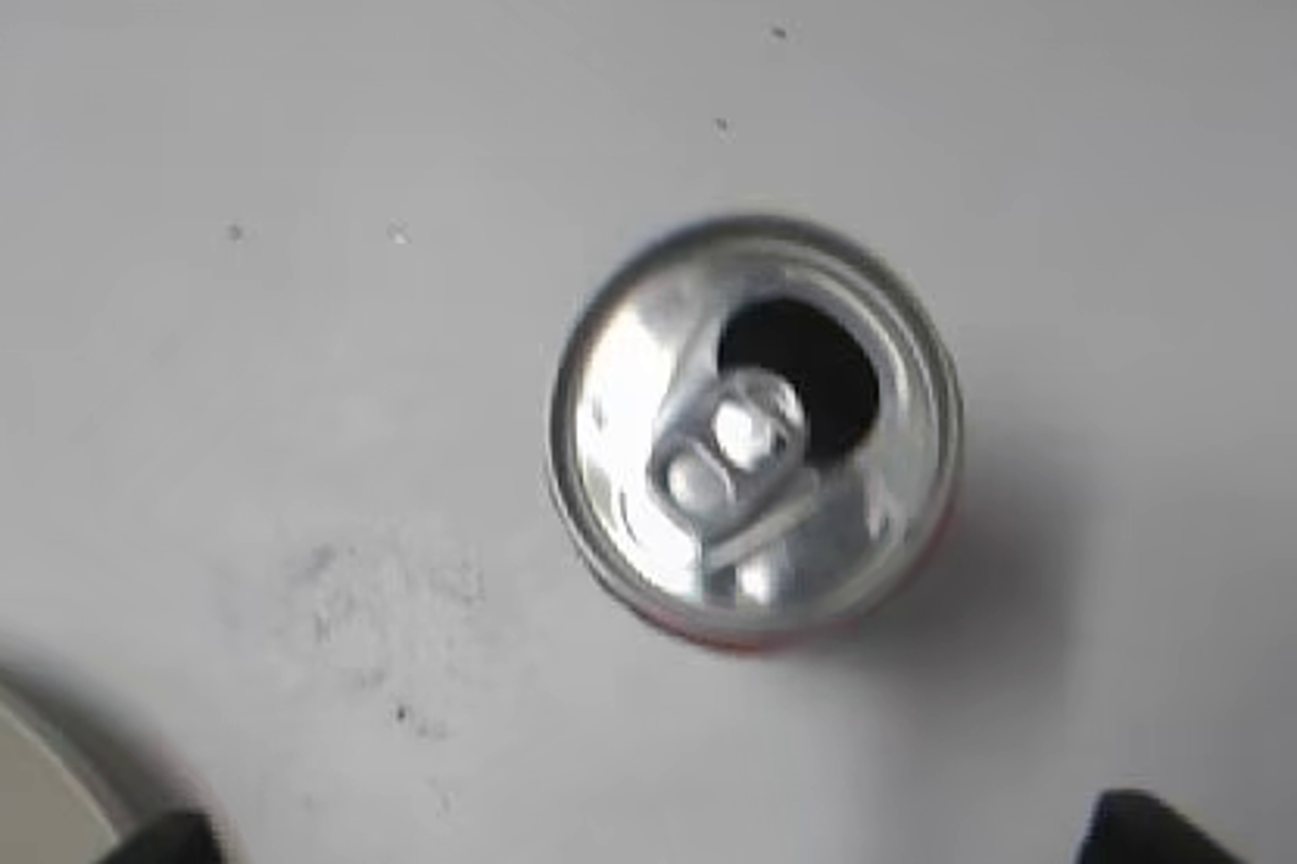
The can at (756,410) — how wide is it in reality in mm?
53 millimeters
